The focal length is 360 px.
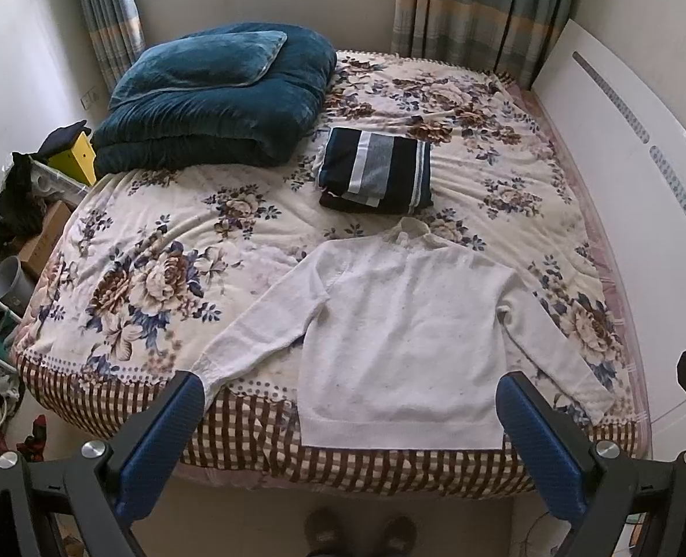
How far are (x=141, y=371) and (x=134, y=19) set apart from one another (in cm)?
203.4

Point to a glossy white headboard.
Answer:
[652,224]

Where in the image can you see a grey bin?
(10, 282)

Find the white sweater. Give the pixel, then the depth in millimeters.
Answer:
[404,339], 771 millimeters

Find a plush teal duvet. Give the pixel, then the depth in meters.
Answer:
(218, 107), 0.914 meters

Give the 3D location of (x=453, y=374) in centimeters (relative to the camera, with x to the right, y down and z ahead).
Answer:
(24.1, 21.0, 72.6)

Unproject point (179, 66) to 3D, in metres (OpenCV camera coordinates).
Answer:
(-0.586, -0.749, 1.000)

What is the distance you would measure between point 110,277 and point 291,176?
0.615m

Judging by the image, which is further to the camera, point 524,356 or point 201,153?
point 201,153

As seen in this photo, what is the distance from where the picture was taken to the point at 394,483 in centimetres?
63.7

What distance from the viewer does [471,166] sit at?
106.9cm

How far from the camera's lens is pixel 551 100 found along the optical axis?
1.315 m

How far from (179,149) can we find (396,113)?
0.768 metres

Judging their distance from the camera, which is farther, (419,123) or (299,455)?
(419,123)

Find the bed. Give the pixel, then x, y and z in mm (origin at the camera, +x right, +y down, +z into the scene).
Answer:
(143, 246), at (-565, -89, 892)

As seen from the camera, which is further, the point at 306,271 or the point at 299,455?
the point at 306,271

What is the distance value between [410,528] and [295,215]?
1.035 metres

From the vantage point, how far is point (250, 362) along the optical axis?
72.7cm

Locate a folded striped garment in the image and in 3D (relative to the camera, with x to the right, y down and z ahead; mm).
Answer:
[375,169], at (85, -284, 895)

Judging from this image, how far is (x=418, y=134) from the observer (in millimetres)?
1136

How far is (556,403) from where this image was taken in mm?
692

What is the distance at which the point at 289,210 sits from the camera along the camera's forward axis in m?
0.977

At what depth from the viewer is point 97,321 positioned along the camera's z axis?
2.549ft
